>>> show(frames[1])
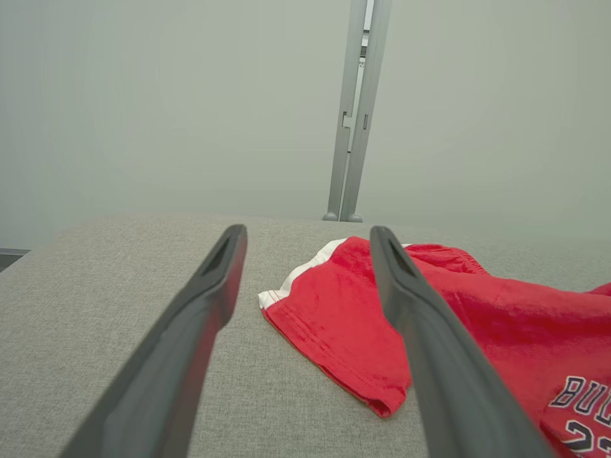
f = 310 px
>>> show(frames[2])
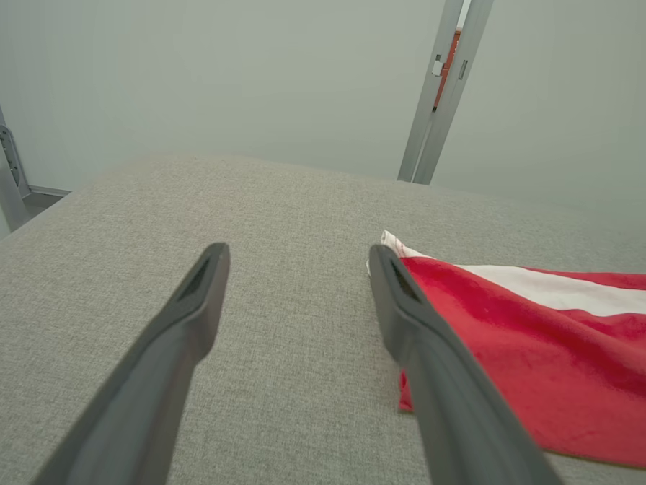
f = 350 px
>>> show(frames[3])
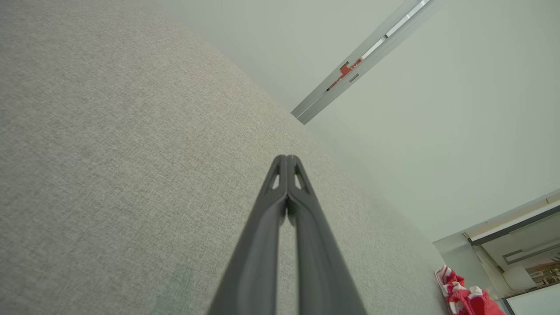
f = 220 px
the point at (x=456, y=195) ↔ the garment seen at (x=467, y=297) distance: 26.2 inches
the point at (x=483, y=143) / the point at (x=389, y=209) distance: 22.2 inches
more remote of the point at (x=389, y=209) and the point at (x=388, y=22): the point at (x=388, y=22)
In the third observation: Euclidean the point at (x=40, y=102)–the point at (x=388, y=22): 29.6 inches
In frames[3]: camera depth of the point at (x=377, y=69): 26.7 inches
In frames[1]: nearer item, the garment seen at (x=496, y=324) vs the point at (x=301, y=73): the garment seen at (x=496, y=324)
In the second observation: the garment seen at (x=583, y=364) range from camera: 8.9 inches
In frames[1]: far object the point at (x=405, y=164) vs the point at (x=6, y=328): the point at (x=405, y=164)
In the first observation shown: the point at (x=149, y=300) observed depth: 12.3 inches
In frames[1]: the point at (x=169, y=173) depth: 30.7 inches
